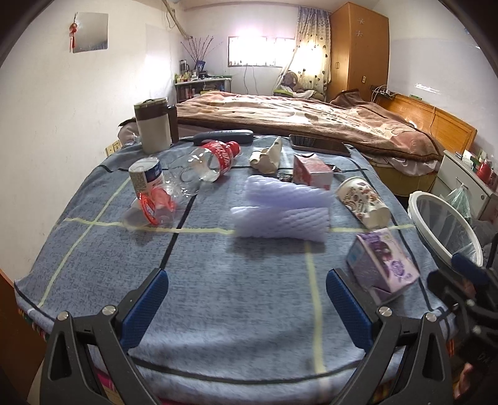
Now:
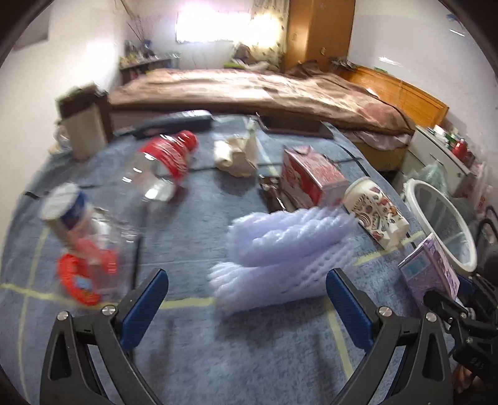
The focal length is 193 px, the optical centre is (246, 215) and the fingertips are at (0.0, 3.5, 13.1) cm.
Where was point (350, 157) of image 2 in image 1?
[356, 168]
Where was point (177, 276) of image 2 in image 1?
[211, 217]
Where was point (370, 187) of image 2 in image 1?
[358, 182]
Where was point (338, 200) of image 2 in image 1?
[327, 186]
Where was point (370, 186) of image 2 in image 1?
[359, 181]
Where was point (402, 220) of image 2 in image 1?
[380, 203]
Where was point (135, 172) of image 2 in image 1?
[196, 159]
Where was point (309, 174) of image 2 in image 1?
[305, 167]
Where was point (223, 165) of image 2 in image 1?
[253, 163]
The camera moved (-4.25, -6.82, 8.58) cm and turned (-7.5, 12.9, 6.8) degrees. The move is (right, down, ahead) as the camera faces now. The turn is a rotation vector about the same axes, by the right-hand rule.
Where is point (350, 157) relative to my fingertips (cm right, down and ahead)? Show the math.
In image 1: (356, 168)
Lens distortion: too large to triangulate
Estimated depth ≈ 28.2 cm
Right of the camera ≈ 17.6 cm
Down from the camera ≈ -9.9 cm
From the fingertips = (right, down, depth) - fingertips = (17.6, -9.9, 28.2) - (0.0, 3.5, 13.1) = (17.6, -13.4, 15.1) cm
Between the fingers? no
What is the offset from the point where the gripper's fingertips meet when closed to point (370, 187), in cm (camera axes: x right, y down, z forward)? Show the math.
In image 1: (358, 182)
Lens distortion: large, but it mostly cancels out here
Without the rotation = (358, 182) rotated by (7.5, -12.9, -6.8) degrees = (303, 150)
Shift in x = 303 - 370 = -67 px
Pixels from centre = 303 - 246 = 57 px
Depth = (focal length × move right - pixels from centre × move ahead) / shift = (193 × (-4.25) - 57 × 8.58) / (-67) = (-820.25 - 489.06) / (-67) = -1309.31 / (-67) = 19.5 cm
Right of the camera ≈ 14.9 cm
Down from the camera ≈ -3.4 cm
From the fingertips = (right, down, depth) - fingertips = (14.9, -3.4, 19.5) - (0.0, 3.5, 13.1) = (14.9, -6.9, 6.4) cm
Between the fingers? no
